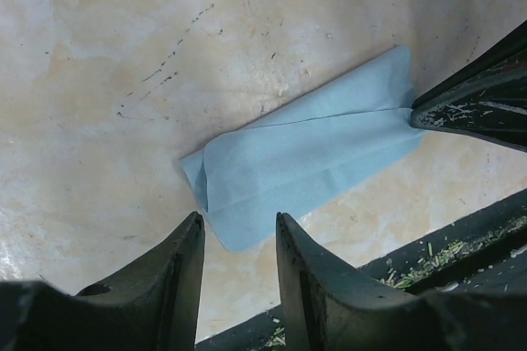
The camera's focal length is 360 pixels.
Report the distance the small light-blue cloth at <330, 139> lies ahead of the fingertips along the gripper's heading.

5.9 cm

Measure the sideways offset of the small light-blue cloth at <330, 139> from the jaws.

Right by 4.8 cm

